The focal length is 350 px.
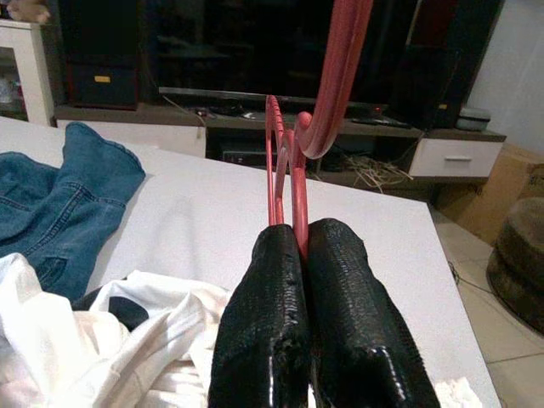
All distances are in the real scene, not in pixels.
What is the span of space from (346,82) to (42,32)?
144.2cm

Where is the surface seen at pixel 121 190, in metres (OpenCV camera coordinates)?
(-0.196, -0.013, 0.445)

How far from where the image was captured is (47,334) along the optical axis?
0.19 metres

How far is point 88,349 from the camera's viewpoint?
0.19 meters

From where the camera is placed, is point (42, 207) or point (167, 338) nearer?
point (167, 338)

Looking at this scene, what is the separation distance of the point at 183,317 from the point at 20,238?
0.24 meters

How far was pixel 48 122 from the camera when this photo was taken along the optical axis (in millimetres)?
1197

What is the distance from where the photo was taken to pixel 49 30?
1.20m

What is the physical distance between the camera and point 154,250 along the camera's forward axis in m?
0.36

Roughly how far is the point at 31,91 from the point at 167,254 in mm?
1131

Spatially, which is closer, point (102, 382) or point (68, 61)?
point (102, 382)

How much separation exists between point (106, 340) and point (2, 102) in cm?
137.6

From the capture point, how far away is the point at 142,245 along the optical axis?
0.37 metres

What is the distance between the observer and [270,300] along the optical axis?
62mm

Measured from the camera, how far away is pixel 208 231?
413 millimetres

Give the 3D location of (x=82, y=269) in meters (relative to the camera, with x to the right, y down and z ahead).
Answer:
(-0.170, 0.061, 0.308)

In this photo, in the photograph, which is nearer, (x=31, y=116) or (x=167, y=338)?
(x=167, y=338)

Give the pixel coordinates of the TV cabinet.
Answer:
(254,127)
